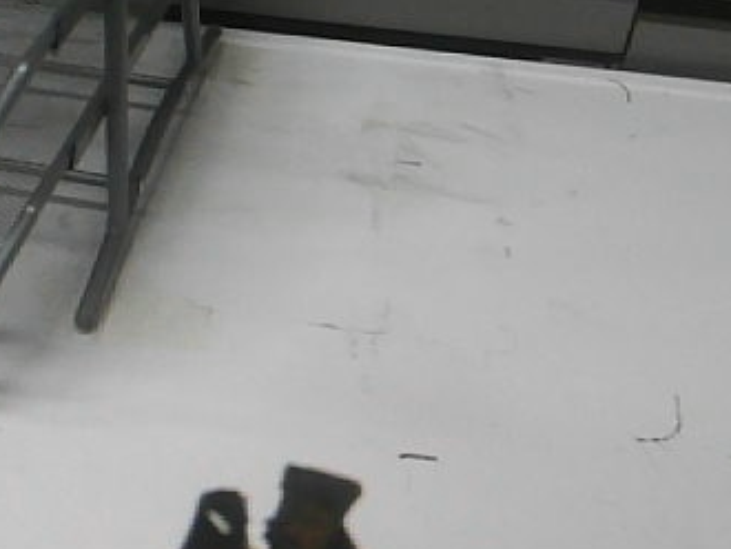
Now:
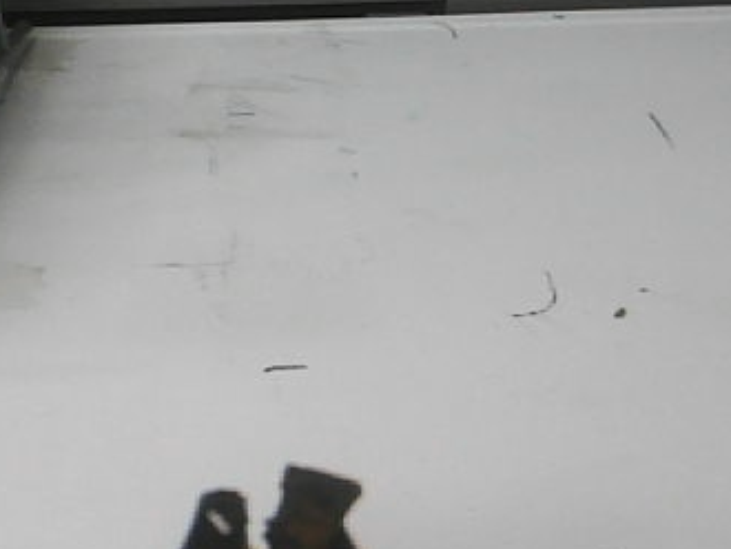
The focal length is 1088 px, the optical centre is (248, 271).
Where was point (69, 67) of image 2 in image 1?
[253, 81]
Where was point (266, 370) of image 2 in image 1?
[401, 456]
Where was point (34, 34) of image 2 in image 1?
[223, 38]
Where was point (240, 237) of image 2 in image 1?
[392, 305]
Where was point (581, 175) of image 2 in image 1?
[727, 289]
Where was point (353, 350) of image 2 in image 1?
[482, 449]
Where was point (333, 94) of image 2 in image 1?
[499, 151]
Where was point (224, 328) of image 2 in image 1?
[368, 404]
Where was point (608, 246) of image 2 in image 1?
out of view
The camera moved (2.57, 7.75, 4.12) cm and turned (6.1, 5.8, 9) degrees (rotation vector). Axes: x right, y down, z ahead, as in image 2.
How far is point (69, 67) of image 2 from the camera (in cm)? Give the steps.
Same point in image 1: (253, 81)
Lens distortion: small
With the camera's turn undone = (253, 81) rotated by (-6.1, -5.8, -9) degrees = (123, 208)
Disparity in y = 208 - 67 = 141 px
Pixels from centre = 208 - 271 = -63 px
Depth = (focal length × move down - pixels from centre × move ahead) / disparity = (1088 × 7.75 - (-63) × 4.12) / 141 = (8432 - (-259.56)) / 141 = 8691.56 / 141 = 61.6 cm
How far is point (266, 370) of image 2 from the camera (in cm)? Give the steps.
Same point in image 1: (401, 456)
Lens distortion: small
With the camera's turn undone = (401, 456) rotated by (-6.1, -5.8, -9) degrees = (329, 557)
Disparity in y = 557 - 370 = 187 px
Pixels from centre = 557 - 271 = 286 px
Depth = (focal length × move down - pixels from centre × move ahead) / disparity = (1088 × 7.75 - 286 × 4.12) / 187 = (8432 - 1178.32) / 187 = 7253.68 / 187 = 38.8 cm
